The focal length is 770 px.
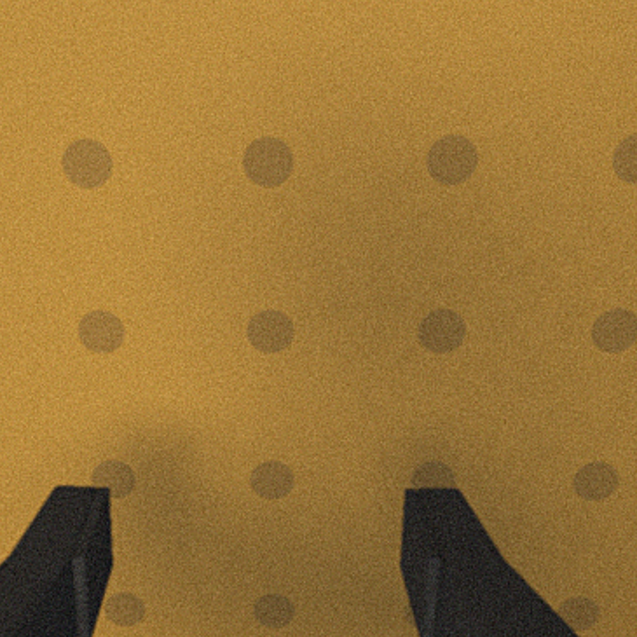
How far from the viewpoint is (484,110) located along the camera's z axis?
0.557 feet

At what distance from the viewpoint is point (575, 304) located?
18.7 cm

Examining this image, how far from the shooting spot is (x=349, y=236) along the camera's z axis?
0.586 feet

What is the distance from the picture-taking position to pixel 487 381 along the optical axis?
0.634 ft

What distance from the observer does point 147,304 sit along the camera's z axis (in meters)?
0.183

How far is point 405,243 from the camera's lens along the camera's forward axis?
18.0 cm

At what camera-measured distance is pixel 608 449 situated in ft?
0.660

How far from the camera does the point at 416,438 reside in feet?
0.650

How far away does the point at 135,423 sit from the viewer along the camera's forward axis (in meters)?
0.194
